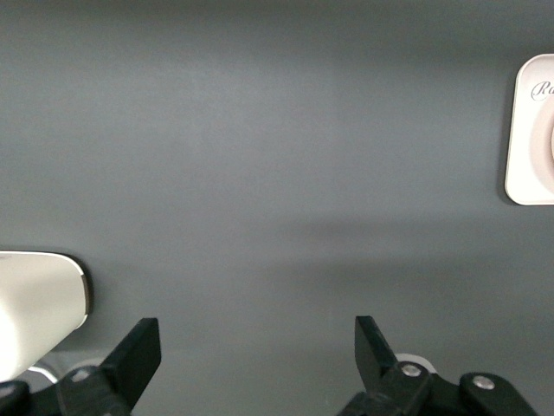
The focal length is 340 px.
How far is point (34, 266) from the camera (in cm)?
48.4
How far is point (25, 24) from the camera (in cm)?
48.1
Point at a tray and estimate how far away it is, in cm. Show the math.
Position in the image: (525, 165)
Edges: (529, 60), (529, 204)
Span in the image = 204 - 60 = 144 px
True span ≈ 21.5 cm
Depth = focal length * true span / span in the image = 340 * 21.5 / 144 = 50.8 cm
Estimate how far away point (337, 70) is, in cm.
49.2
